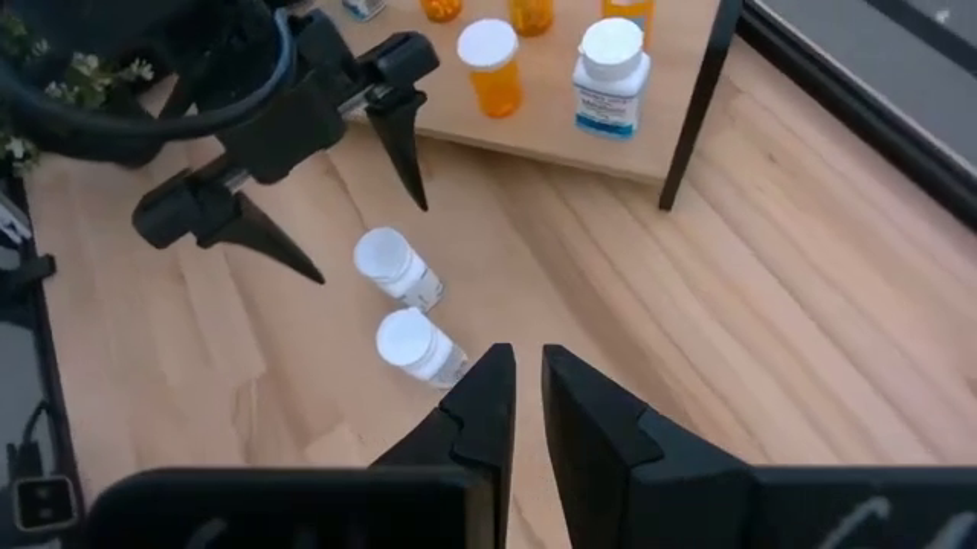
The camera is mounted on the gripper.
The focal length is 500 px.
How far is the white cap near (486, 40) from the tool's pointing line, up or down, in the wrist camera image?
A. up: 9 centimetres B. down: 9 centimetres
A
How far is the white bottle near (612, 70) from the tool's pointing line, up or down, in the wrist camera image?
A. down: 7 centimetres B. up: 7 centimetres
B
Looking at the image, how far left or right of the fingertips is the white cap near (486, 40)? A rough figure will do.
left: 1 centimetre
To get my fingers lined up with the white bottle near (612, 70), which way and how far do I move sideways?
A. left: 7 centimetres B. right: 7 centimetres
B
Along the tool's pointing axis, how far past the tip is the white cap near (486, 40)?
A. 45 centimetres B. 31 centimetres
B
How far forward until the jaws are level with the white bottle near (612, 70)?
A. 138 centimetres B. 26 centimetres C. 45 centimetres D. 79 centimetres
B
